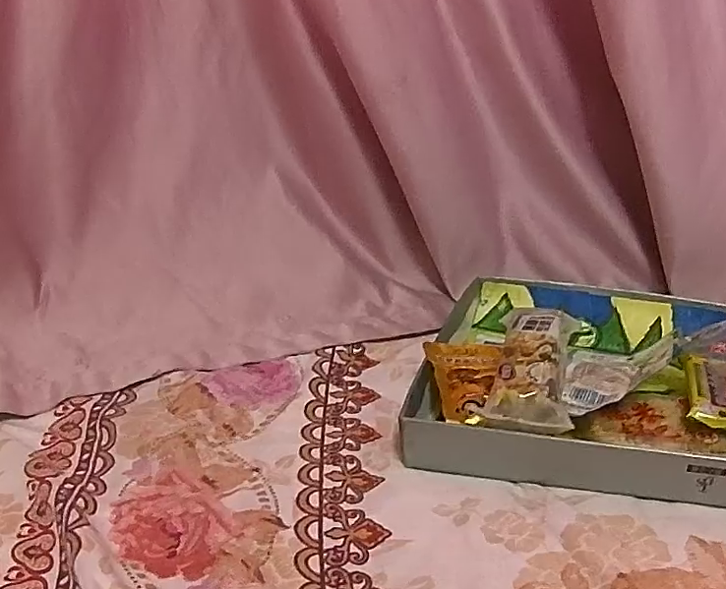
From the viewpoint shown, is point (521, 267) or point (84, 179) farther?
point (521, 267)

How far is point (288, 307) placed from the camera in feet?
2.086

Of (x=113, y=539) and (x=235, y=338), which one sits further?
(x=235, y=338)

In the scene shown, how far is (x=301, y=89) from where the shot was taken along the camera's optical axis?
0.647m

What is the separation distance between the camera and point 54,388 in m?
0.507

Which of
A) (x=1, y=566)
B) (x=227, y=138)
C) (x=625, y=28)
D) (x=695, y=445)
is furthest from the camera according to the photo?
(x=227, y=138)

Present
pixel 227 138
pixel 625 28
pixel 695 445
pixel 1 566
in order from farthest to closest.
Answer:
pixel 227 138 > pixel 625 28 > pixel 695 445 > pixel 1 566

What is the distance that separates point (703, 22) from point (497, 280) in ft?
1.027

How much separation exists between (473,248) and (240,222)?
218mm

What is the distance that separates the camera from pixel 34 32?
54.5cm

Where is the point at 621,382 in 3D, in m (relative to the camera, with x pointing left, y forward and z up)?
(-0.172, 0.463, -0.055)

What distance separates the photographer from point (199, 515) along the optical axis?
1.264 ft

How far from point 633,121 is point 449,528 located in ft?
1.361

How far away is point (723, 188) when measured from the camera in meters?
0.618

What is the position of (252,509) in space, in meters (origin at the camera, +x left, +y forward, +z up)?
(0.063, 0.393, -0.119)

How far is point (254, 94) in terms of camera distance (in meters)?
0.671

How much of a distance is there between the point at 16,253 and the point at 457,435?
1.358ft

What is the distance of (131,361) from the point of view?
0.540m

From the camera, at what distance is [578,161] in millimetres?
662

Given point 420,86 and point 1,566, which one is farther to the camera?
point 420,86

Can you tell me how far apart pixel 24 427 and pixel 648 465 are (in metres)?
0.408

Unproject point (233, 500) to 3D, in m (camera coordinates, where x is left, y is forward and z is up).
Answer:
(0.075, 0.402, -0.116)

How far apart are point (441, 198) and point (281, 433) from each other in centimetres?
29.1
